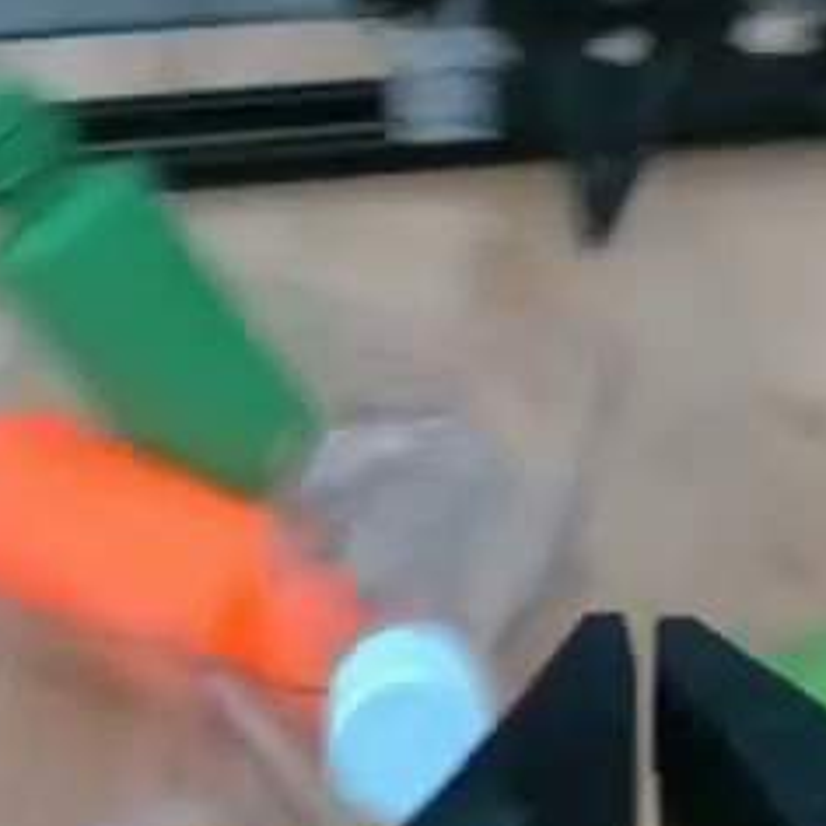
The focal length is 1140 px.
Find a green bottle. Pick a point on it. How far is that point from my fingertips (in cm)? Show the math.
Where the fingertips would meet: at (639, 655), depth ≈ 11.0 cm
Green bottle: at (92, 267), depth ≈ 41.9 cm
Ahead = object depth - fingertip depth = 41.9 - 11.0 = 30.9 cm
Right of the fingertips ≈ -17.4 cm
Down from the fingertips ≈ -8.9 cm
Straight-line distance = √(ahead² + right² + down²) = √(30.9² + (-17.4)² + (-8.9)²) = 36.6 cm
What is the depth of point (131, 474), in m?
0.426
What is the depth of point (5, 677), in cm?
45.4
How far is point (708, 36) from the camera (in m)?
0.334
